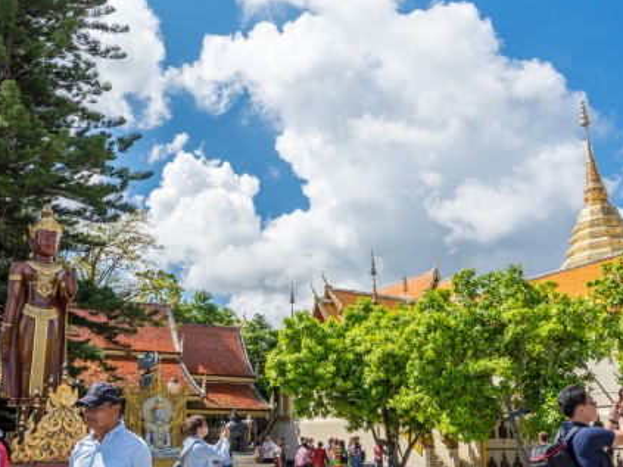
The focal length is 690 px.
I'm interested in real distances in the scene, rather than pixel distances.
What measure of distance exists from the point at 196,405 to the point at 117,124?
1515cm

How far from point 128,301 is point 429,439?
12031 millimetres

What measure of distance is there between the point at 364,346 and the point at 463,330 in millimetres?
5982

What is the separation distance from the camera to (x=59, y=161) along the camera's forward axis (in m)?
15.5

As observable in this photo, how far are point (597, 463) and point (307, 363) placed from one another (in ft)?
69.2

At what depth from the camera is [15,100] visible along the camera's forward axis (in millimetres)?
14620

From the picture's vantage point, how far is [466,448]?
92.4ft

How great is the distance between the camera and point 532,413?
17.1 m

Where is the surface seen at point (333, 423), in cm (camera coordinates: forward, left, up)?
(3440, -103, -943)

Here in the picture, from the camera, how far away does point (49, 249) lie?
43.7ft

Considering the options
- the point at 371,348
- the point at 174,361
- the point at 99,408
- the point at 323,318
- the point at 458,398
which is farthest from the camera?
the point at 323,318

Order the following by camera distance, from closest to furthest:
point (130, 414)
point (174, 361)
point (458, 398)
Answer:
point (130, 414) → point (458, 398) → point (174, 361)

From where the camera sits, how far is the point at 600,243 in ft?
124

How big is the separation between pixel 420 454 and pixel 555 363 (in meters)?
14.6

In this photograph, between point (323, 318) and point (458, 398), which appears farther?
point (323, 318)

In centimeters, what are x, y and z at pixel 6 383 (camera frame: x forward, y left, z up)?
(1272, 574, -282)

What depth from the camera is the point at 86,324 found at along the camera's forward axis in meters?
16.6

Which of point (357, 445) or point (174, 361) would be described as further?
point (174, 361)

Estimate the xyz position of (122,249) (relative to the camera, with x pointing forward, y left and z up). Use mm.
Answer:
(27585, 7679, -660)

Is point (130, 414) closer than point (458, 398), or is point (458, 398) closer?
point (130, 414)

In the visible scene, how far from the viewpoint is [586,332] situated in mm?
16444

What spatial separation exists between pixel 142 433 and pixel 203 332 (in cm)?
2024

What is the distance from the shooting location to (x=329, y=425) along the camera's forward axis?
34585mm
